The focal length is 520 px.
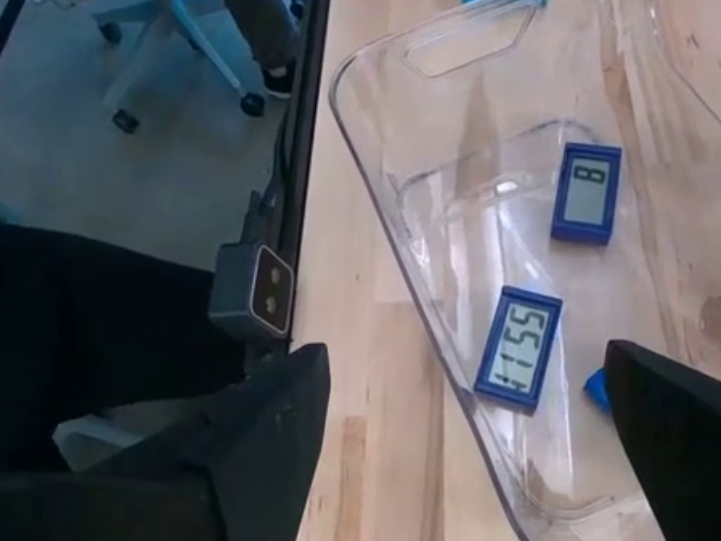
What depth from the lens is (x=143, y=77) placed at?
1751 millimetres

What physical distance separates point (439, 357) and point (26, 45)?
2.21 m

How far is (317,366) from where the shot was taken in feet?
0.31

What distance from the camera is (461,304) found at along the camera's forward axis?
0.31 meters

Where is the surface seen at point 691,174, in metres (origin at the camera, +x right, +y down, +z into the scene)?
(0.211, -0.062, 0.307)

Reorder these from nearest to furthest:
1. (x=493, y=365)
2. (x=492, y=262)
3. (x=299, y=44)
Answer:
1. (x=493, y=365)
2. (x=492, y=262)
3. (x=299, y=44)

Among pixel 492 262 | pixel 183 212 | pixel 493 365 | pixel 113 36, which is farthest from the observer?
pixel 113 36

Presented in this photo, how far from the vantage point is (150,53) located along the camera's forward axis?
1.68m

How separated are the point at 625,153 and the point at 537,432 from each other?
19.1cm

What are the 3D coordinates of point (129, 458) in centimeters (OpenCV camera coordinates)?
(-2.7, 2.2, 6.5)

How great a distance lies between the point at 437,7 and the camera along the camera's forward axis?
418 mm

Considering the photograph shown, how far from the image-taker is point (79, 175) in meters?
1.64

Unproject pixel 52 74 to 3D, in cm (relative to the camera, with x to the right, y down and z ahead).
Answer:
(-101.6, -65.2, 186.6)

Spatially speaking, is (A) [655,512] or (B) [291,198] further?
(B) [291,198]

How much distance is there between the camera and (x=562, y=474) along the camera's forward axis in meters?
0.26

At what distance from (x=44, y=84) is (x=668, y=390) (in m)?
2.17

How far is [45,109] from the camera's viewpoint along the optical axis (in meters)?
1.80

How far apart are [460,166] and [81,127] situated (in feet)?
5.57

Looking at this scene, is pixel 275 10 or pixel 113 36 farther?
pixel 113 36

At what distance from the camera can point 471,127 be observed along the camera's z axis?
359 millimetres

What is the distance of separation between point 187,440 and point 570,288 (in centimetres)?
27.2

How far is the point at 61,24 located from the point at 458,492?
2.25 m

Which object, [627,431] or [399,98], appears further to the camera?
[399,98]
